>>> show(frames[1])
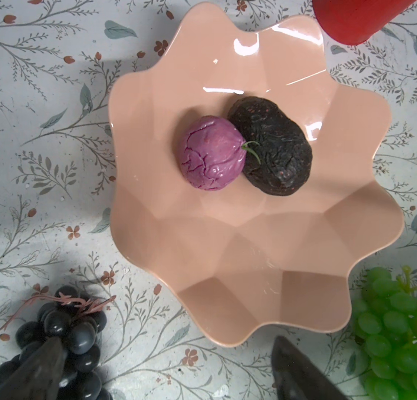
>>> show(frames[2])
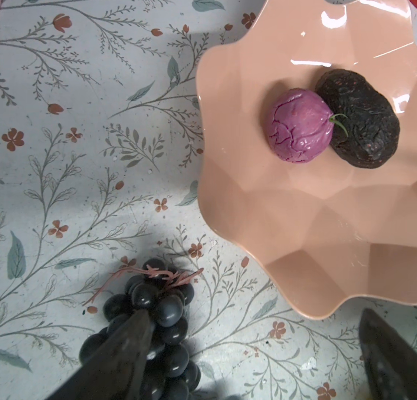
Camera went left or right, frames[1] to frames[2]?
Left.
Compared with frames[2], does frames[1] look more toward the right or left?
Right.
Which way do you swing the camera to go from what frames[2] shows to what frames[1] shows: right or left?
Right.
